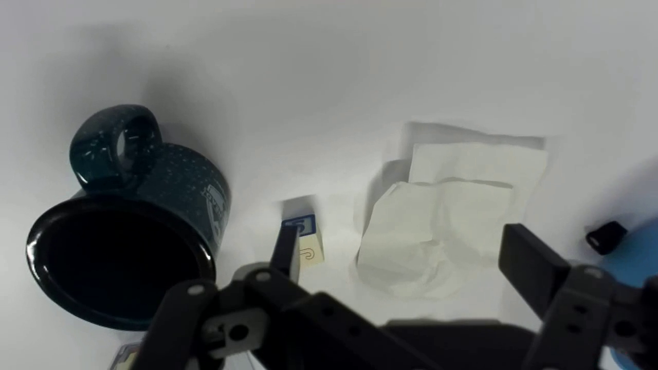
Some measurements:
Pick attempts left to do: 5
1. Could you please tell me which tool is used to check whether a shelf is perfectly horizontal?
A spirit level
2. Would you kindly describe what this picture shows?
Dark gripper jaws reach over a white surface with a dark speckled mug, a small blue and cream block, a crumpled white paper or tissue, and a blue object at the right edge.
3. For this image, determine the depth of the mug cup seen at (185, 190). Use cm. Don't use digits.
twenty-four centimetres
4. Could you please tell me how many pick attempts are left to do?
5 pick attempts
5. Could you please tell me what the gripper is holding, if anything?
Nothing that can be seen
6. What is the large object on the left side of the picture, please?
A dark speckled mug
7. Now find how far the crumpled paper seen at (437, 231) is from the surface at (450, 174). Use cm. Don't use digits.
six centimetres
